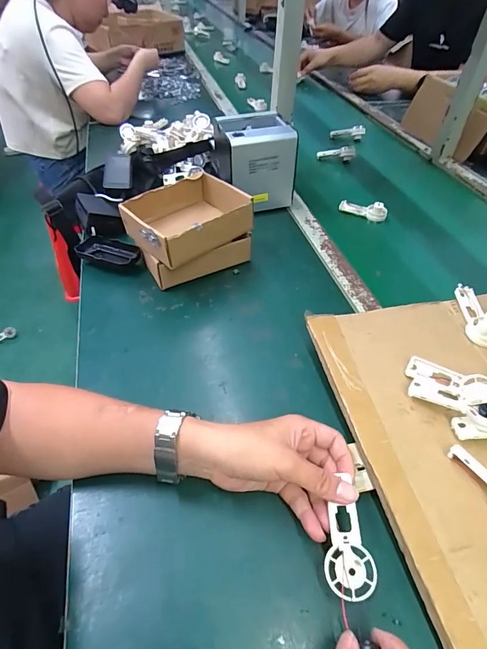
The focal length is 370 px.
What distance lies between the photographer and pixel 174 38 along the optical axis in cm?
153.5

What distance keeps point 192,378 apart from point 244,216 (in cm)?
26.0

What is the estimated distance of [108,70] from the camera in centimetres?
129.0

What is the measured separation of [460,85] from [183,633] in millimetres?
1134

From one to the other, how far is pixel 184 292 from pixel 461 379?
39.4 cm

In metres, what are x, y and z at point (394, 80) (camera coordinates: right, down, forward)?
(0.570, -0.926, 1.377)

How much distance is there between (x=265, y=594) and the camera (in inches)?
12.99

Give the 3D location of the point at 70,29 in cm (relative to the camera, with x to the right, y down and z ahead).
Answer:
(-45.0, -77.2, 94.5)

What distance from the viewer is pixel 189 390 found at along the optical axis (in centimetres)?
46.7

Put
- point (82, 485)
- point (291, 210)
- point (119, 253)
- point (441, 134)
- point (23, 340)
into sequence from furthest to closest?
point (23, 340), point (441, 134), point (291, 210), point (119, 253), point (82, 485)

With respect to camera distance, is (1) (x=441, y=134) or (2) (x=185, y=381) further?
(1) (x=441, y=134)

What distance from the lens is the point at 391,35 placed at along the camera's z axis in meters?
1.620

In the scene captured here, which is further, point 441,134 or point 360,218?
point 441,134

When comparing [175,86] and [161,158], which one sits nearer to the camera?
[161,158]

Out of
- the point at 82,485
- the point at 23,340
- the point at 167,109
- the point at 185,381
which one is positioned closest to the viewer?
the point at 82,485

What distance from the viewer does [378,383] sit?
42.7cm

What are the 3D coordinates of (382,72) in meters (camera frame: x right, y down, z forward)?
(0.514, -0.936, 1.346)

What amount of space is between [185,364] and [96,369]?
4.50 inches

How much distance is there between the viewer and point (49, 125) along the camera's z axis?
1.073 m

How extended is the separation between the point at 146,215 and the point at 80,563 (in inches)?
19.08

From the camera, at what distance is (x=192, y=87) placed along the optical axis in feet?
4.293

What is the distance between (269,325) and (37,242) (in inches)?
65.00

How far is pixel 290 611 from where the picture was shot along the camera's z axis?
32.1 centimetres
